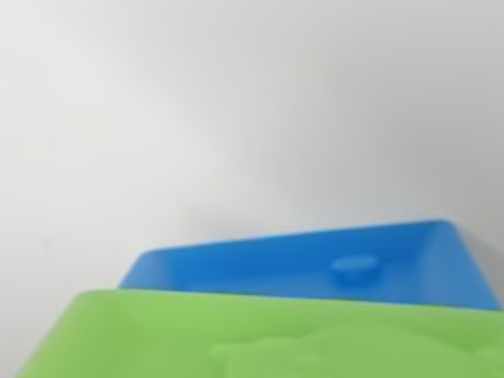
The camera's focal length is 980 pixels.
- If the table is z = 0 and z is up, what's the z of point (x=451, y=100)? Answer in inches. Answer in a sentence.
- Point (x=451, y=100) is 0.0 inches above the table.
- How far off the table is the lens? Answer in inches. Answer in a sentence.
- The lens's height over the table is 6.4 inches.
